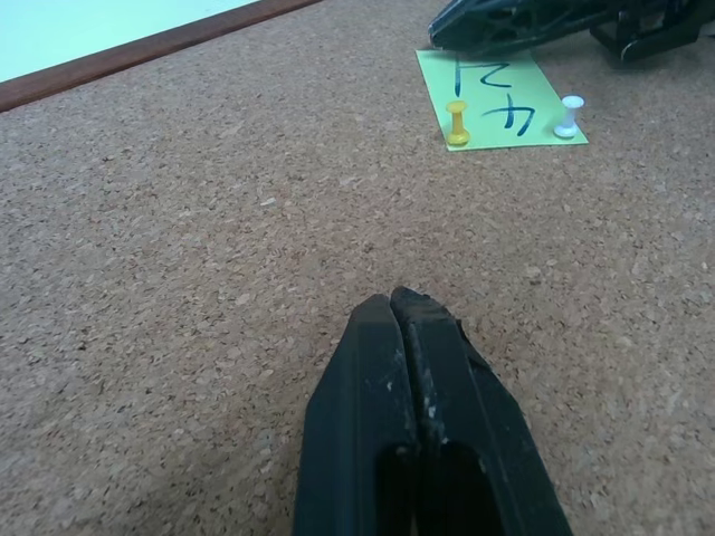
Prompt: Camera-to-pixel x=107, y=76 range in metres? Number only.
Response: 0.181

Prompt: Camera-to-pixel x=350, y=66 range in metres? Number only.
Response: 0.188

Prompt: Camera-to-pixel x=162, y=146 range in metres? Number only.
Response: 0.151

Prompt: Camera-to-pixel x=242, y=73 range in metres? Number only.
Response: 0.184

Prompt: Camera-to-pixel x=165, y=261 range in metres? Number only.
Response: 0.118

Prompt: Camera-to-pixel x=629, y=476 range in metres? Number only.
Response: 0.085

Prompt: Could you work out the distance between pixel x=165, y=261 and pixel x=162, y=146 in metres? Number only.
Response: 0.054

